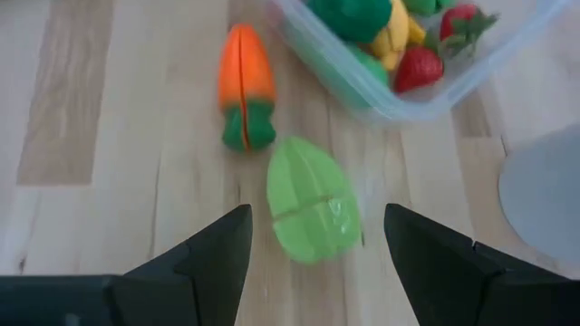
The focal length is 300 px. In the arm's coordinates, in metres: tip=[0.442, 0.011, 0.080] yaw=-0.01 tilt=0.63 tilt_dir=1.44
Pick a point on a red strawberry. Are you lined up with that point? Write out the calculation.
Red strawberry: at (420, 71)
Spot straight below the gripper: (300, 225)
Gap right in the image ≈ 0.086 m
Gap up in the image ≈ 0.109 m
Image right, in the arm's axes = (cos(yaw), sin(yaw)) = (cos(-0.01), sin(-0.01)) = (1.000, -0.010)
Image up, in the arm's axes = (-sin(yaw), cos(yaw)) = (0.010, 1.000)
Move = gap right · image right + gap up · image up = 0.086 · (1.000, -0.010) + 0.109 · (0.010, 1.000) = (0.087, 0.108) m
Target = tip + move = (0.442, 0.011) + (0.087, 0.108) = (0.529, 0.119) m
Length of the move = √(0.087² + 0.108²) = 0.139 m
Lined up (within 0.02 m)? 0.139 ≥ 0.02, so no
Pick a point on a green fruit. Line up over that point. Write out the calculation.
Green fruit: at (311, 195)
Spot straight below the gripper: (300, 225)
Gap right in the image ≈ 0.006 m
Gap up in the image ≈ 0.017 m
Image right, in the arm's axes = (cos(yaw), sin(yaw)) = (cos(-0.01), sin(-0.01)) = (1.000, -0.010)
Image up, in the arm's axes = (-sin(yaw), cos(yaw)) = (0.010, 1.000)
Move = gap right · image right + gap up · image up = 0.006 · (1.000, -0.010) + 0.017 · (0.010, 1.000) = (0.006, 0.017) m
Target = tip + move = (0.442, 0.011) + (0.006, 0.017) = (0.448, 0.028) m
Length of the move = √(0.006² + 0.017²) = 0.018 m
Lined up before the move (within 0.02 m)? 0.018 < 0.02, so yes
